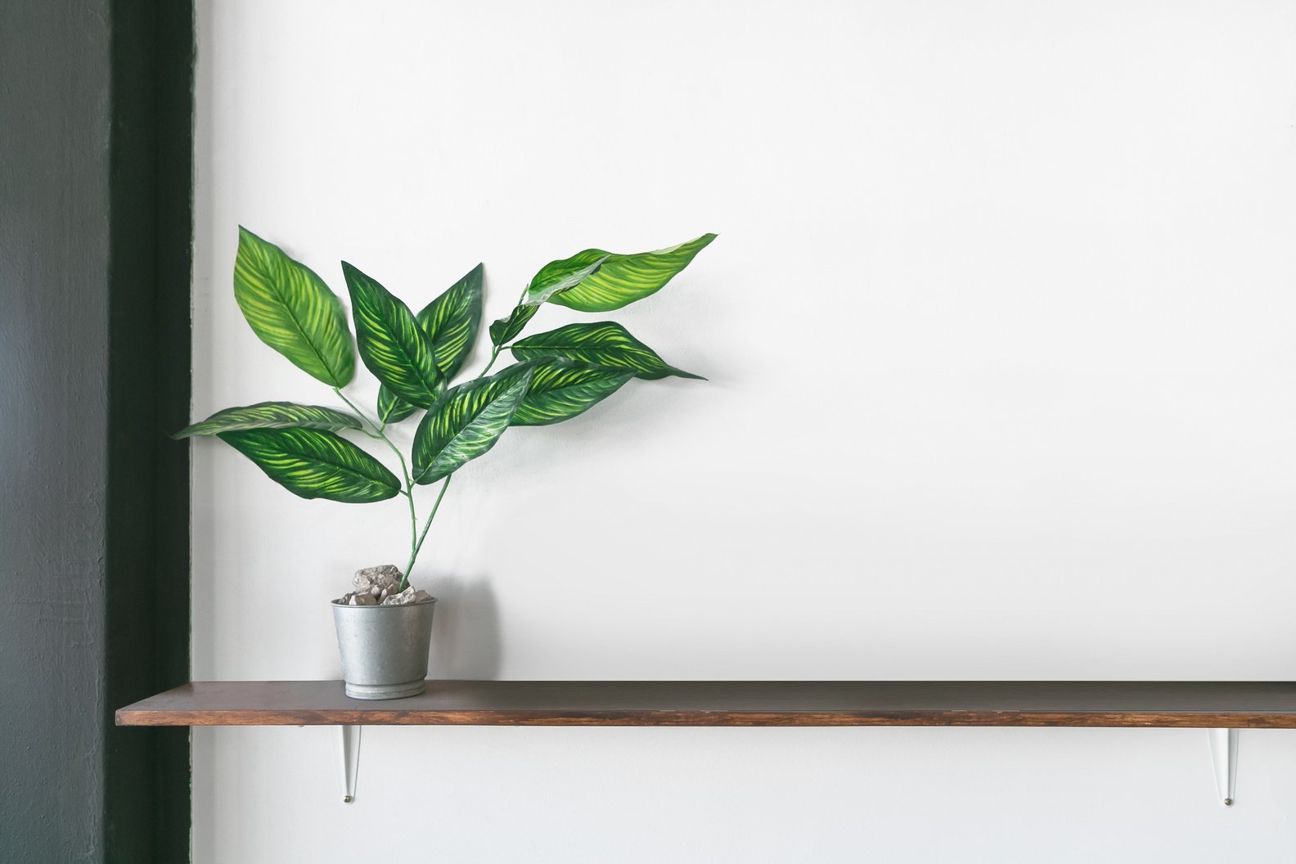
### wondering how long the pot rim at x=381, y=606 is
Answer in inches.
~4.5 in.

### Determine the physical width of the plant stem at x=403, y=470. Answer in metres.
~0.006 m.

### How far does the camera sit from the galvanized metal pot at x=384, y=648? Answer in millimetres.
~1131 mm.

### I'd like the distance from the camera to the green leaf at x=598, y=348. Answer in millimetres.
~1212 mm.

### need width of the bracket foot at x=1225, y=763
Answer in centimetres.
~2.8 cm.

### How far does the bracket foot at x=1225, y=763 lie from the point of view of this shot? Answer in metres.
~1.201 m.

